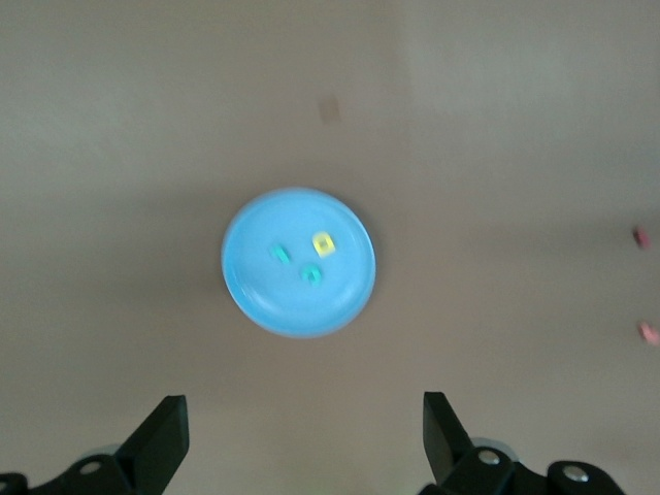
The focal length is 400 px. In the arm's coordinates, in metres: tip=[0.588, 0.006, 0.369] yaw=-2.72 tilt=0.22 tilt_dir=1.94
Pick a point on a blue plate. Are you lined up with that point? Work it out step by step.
Blue plate: pixel (299, 258)
Spot straight below the gripper: (327, 214)
Gap right in the image: about -0.039 m
Gap up in the image: about -0.059 m
Image right, in the arm's axes = (cos(yaw), sin(yaw)) = (cos(-2.72), sin(-2.72)) = (-0.912, -0.409)
Image up, in the arm's axes = (-sin(yaw), cos(yaw)) = (0.409, -0.912)
Move = gap right * image right + gap up * image up = -0.039 * (-0.912, -0.409) + (-0.059) * (0.409, -0.912) = (0.011, 0.070) m
Target = tip + move = (0.588, 0.006) + (0.011, 0.070) = (0.599, 0.076) m
Distance to move = sqrt(0.011^2 + 0.070^2) = 0.071 m
Lined up (within 0.02 m)? 0.071 >= 0.02, so no
